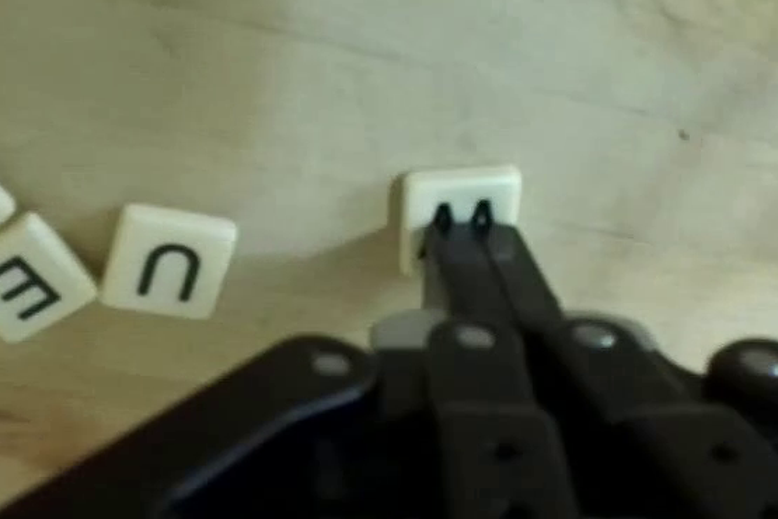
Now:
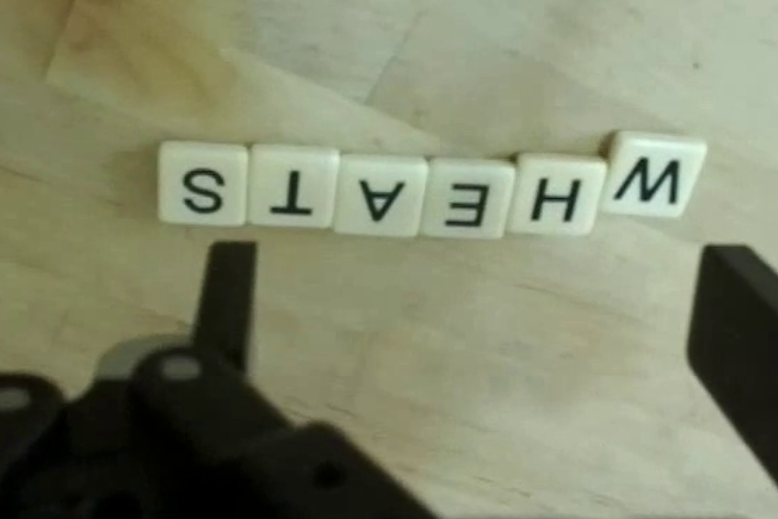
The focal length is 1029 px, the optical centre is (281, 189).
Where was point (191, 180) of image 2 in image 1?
out of view
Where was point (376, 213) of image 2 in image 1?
out of view
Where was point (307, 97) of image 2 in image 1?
hidden
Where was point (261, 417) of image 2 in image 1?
on the gripper
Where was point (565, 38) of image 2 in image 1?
hidden
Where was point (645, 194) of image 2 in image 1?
hidden
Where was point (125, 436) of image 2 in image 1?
on the gripper
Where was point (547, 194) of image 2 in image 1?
out of view
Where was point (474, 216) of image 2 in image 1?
out of view
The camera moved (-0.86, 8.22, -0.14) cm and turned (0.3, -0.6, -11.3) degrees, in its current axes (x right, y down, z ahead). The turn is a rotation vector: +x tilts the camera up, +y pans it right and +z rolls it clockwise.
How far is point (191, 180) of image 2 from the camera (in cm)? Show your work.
Same point in image 1: out of view, so can't triangulate
Depth ≈ 21.6 cm
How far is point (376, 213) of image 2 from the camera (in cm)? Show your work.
Same point in image 1: out of view, so can't triangulate
Depth ≈ 22.1 cm
